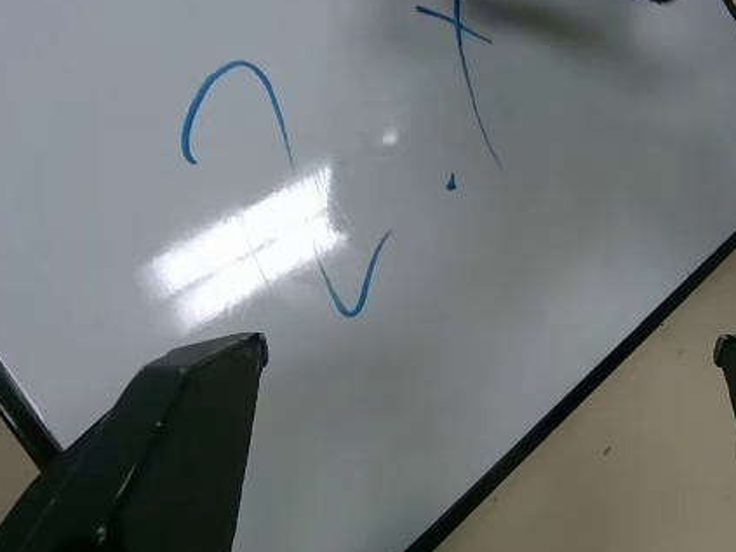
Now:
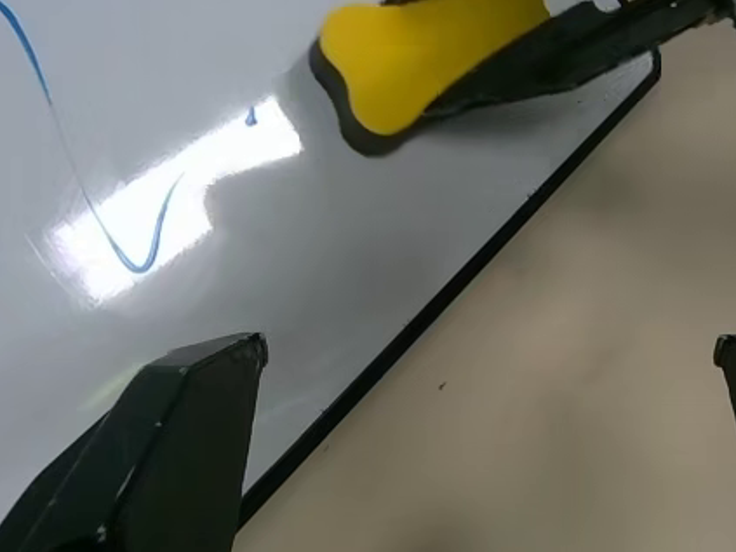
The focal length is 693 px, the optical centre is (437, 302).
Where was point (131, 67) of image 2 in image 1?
[356, 131]
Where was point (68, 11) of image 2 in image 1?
[311, 80]
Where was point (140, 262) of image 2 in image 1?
[350, 307]
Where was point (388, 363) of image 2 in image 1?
[554, 423]
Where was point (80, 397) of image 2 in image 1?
[293, 425]
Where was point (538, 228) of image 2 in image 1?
[695, 307]
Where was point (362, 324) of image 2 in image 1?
[534, 384]
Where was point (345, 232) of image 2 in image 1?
[524, 295]
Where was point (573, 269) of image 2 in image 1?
hidden
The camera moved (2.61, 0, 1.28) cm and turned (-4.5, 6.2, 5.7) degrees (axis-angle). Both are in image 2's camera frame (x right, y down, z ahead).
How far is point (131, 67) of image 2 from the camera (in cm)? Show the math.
In image 1: (356, 131)
Lens distortion: small
Without the rotation = (356, 131) rotated by (4.5, -6.2, -5.7) degrees = (256, 81)
Shift in x = 256 − 131 = 125 px
Pixels from centre = 256 − 437 = -181 px
Depth = (focal length × move right − pixels from centre × move ahead) / shift = (693 × 2.61 − (-181) × 1.28) / 125 = (1808.73 − (-231.68)) / 125 = 2040.41 / 125 = 16.3 cm
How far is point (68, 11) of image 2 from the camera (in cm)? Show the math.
In image 1: (311, 80)
Lens distortion: small
Without the rotation = (311, 80) rotated by (4.5, -6.2, -5.7) degrees = (201, 29)
Shift in x = 201 − 68 = 133 px
Pixels from centre = 201 − 437 = -236 px
Depth = (focal length × move right − pixels from centre × move ahead) / shift = (693 × 2.61 − (-236) × 1.28) / 133 = (1808.73 − (-302.08)) / 133 = 2110.81 / 133 = 15.9 cm
